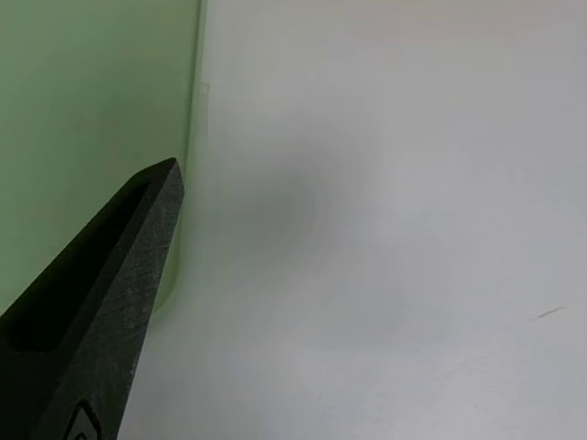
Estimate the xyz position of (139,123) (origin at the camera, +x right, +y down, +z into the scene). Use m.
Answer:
(-0.083, -0.053, 0.321)

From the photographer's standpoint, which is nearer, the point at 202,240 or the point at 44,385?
the point at 44,385

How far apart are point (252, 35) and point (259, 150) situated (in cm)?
6.9

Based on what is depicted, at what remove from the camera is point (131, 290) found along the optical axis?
0.313ft

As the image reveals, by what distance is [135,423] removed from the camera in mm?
298

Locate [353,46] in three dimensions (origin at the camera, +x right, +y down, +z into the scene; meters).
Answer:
(0.036, -0.102, 0.331)

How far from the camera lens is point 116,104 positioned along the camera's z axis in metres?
0.323

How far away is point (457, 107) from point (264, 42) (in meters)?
0.118

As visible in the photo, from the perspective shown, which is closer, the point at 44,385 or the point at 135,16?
the point at 44,385

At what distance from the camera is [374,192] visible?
1.040 feet

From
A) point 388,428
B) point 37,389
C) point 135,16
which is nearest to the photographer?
point 37,389

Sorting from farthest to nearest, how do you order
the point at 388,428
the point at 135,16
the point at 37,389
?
the point at 135,16
the point at 388,428
the point at 37,389

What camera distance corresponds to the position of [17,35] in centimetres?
32.9

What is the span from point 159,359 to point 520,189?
21.6 cm

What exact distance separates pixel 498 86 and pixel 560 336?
0.484ft

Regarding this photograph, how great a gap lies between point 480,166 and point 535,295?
3.07 inches

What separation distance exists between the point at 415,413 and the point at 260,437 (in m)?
0.080

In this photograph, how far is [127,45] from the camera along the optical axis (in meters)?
0.329

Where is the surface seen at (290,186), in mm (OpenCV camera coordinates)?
(-1, -19, 317)

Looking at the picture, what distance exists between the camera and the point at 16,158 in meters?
0.318

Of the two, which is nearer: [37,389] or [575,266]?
[37,389]

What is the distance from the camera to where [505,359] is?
0.990ft

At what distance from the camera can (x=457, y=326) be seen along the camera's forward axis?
0.305 meters
